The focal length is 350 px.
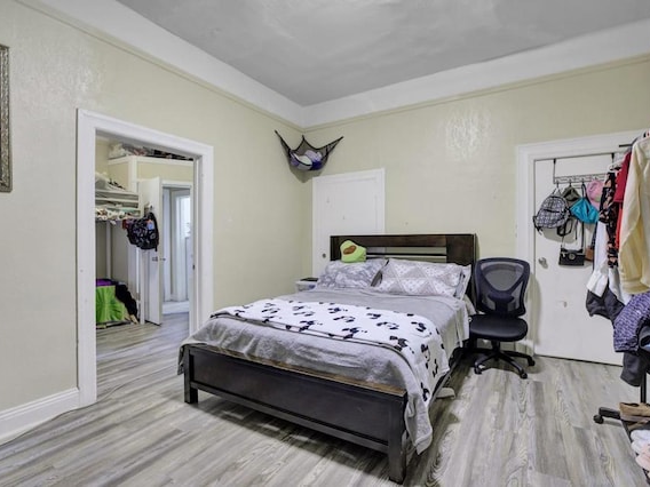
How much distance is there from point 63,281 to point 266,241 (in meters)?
2.12

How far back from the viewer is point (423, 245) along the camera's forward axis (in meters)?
3.86

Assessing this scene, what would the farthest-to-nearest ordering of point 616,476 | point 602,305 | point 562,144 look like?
1. point 562,144
2. point 602,305
3. point 616,476

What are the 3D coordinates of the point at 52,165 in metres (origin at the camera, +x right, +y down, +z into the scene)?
(-1.82, -0.53, 2.39)

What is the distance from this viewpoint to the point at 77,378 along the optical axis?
2518 mm

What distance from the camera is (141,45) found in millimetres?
2907

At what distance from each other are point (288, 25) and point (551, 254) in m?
3.22

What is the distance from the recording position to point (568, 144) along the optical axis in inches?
128

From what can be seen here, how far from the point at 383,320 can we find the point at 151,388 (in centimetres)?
198

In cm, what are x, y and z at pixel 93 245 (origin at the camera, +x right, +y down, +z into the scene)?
(-168, 1, 259)

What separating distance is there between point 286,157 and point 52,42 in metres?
2.55

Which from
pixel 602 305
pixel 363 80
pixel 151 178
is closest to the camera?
pixel 602 305

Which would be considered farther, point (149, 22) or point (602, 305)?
point (149, 22)

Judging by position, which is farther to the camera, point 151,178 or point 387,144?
point 151,178

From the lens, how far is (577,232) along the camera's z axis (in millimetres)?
3213

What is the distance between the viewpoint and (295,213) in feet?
15.6

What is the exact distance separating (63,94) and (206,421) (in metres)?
2.43

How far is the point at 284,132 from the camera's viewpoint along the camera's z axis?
4526 millimetres

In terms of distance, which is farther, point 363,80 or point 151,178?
point 151,178

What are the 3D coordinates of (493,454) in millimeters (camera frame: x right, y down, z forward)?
(936, 1169, 1899)

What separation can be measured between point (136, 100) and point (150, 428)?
2469mm

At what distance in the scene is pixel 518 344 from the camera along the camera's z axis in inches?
136

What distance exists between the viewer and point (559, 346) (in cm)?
332
